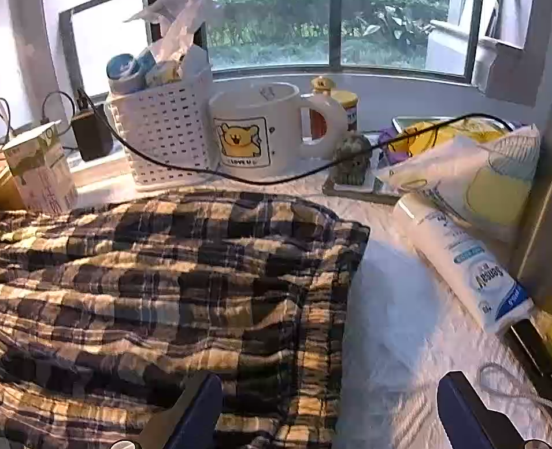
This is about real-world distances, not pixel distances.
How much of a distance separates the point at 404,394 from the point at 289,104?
0.928 ft

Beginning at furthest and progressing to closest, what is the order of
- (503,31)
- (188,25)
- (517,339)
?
(503,31) > (188,25) > (517,339)

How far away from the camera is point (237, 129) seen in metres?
0.345

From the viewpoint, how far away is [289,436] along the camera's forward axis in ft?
0.449

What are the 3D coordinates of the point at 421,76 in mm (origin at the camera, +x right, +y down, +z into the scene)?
(756, -847, 1733)

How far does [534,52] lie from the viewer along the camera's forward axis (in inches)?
54.41

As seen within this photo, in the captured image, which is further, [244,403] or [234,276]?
[234,276]

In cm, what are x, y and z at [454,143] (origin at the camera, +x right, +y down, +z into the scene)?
(11.0, -5.5, 20.2)

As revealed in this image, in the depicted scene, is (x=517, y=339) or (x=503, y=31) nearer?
(x=517, y=339)

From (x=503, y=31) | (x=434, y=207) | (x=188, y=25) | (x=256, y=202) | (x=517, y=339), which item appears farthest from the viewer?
(x=503, y=31)

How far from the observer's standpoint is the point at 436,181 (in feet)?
0.700

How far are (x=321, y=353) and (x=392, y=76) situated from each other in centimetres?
184.8

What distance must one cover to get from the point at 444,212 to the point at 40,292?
31.6 centimetres

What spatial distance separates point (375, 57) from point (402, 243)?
73.36 inches

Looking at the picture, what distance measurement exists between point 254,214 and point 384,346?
131 mm

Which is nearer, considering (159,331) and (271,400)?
(271,400)

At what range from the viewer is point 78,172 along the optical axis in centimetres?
42.2

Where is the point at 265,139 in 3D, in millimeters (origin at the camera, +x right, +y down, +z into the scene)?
(-12, -85, 348)

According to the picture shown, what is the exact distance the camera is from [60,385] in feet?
0.579

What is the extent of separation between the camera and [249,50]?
1816mm

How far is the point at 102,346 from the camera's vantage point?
18.9 cm

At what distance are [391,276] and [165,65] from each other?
28.9 cm

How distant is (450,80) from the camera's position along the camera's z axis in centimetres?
171.1
